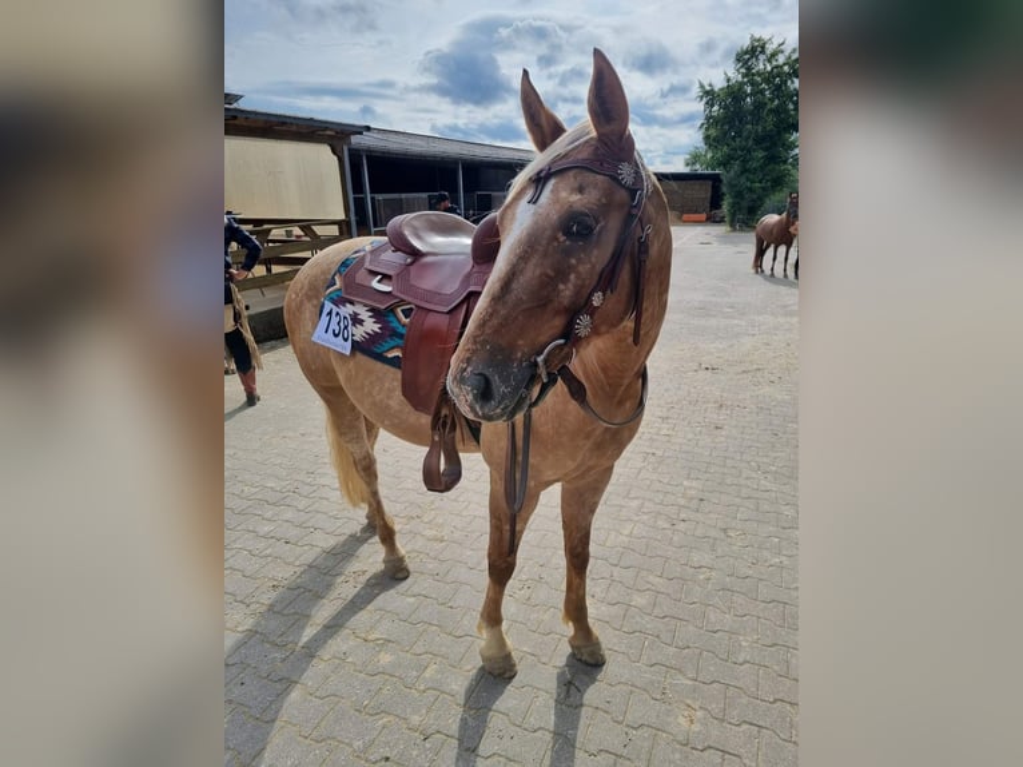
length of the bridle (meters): 1.07
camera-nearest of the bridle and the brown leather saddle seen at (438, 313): bridle
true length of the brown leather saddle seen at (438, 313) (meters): 1.07
